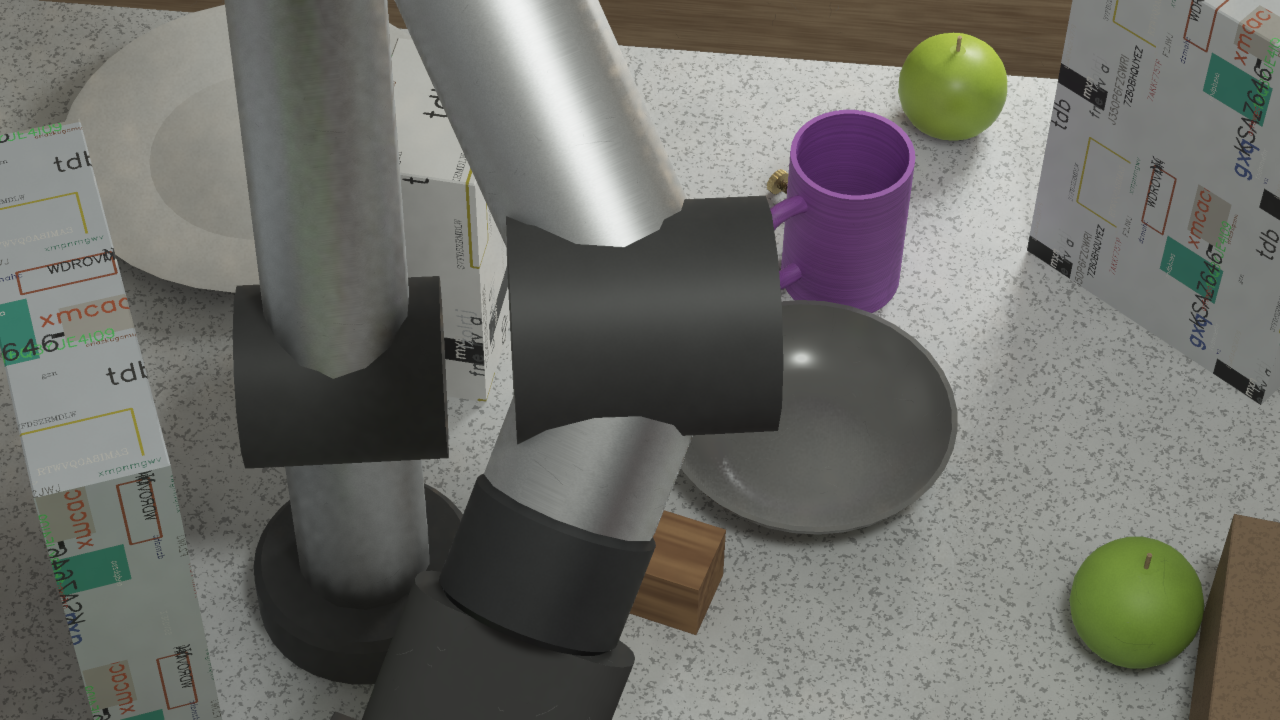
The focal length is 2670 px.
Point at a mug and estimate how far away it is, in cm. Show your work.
Location: (843, 228)
Edges: (827, 301), (852, 110)
Size in the image = √((852 − 827)² + (301 − 110)²) = 193 px
Actual size ≈ 10.4 cm
Depth = focal length × actual size / size in the image = 2670 × 10.4 / 193 = 143.9 cm
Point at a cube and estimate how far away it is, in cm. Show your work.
Location: (681, 573)
Edges: (666, 625), (698, 521)
Size in the image = √((698 − 666)² + (625 − 521)²) = 109 px
Actual size ≈ 5.4 cm
Depth = focal length × actual size / size in the image = 2670 × 5.4 / 109 = 132.3 cm
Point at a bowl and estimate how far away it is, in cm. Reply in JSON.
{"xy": [836, 428], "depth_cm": 140.6}
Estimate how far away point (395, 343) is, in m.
1.165
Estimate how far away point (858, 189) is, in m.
1.470
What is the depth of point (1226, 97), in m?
1.308
